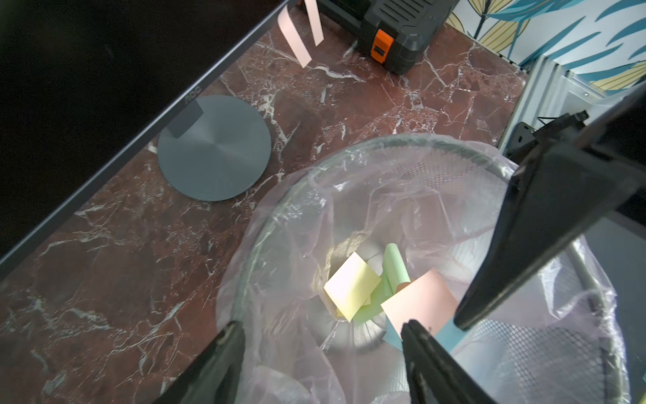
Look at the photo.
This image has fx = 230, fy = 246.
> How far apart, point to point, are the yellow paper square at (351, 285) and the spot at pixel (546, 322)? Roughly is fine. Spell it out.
nineteen centimetres
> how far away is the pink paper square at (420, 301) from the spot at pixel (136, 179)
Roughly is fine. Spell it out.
forty-eight centimetres
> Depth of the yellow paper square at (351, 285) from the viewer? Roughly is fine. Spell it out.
thirty-one centimetres
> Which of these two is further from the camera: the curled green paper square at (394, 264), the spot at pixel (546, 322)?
the curled green paper square at (394, 264)
